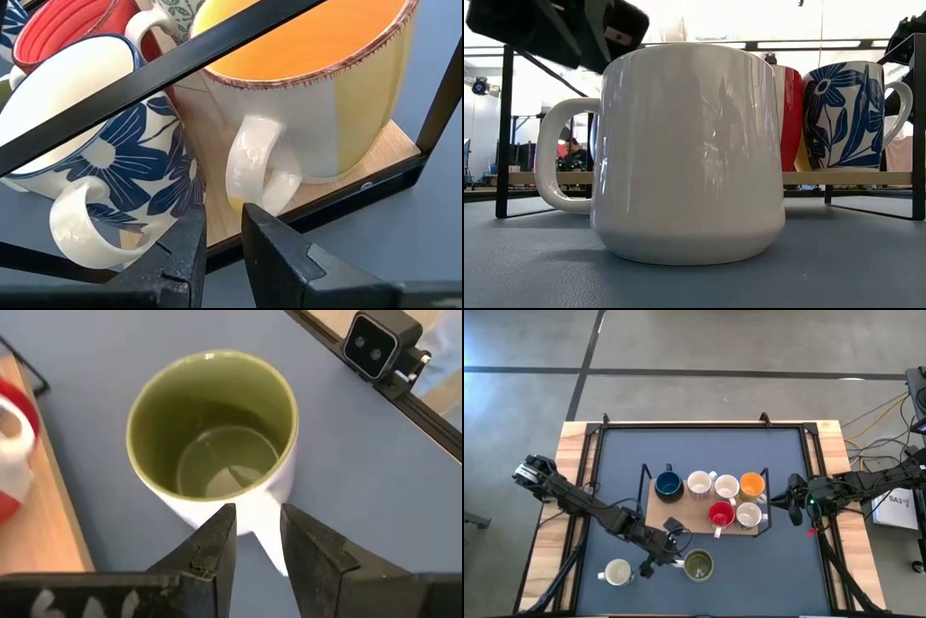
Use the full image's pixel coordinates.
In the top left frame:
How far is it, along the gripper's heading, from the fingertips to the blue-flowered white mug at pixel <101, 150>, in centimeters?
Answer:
approximately 3.3 cm
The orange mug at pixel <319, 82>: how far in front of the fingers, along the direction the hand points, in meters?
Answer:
approximately 0.036 m
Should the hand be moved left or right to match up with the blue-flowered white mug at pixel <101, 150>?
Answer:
left
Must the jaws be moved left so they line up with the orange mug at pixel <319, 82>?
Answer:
no
